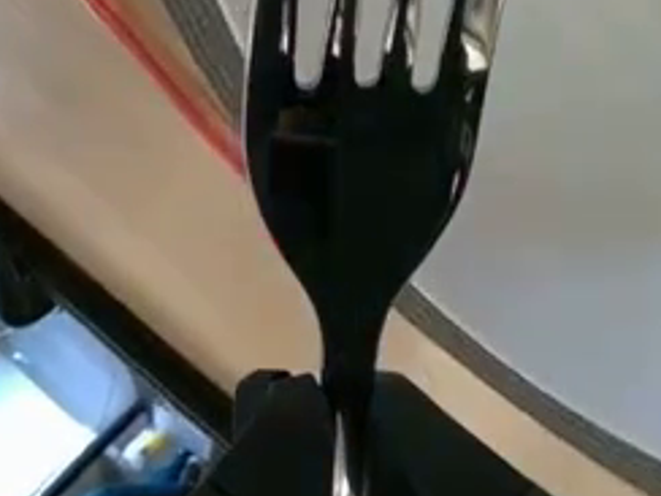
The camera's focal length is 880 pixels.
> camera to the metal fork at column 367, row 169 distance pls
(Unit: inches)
It's 3.8 in away.
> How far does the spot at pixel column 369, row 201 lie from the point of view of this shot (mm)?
Estimated at 98 mm.
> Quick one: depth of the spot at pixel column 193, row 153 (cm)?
Roughly 32.6 cm.
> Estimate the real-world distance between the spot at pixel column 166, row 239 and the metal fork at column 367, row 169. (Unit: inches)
The distance is about 12.5 in.
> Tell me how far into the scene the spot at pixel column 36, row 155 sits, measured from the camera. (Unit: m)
The depth is 0.440 m.
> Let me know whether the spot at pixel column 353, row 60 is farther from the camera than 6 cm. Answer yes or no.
Yes
